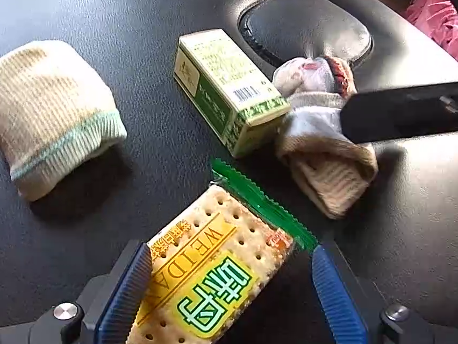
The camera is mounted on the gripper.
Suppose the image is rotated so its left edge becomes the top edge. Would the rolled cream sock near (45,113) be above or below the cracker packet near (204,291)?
above
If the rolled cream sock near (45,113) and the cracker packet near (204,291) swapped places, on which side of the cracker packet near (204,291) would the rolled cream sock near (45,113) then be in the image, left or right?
right
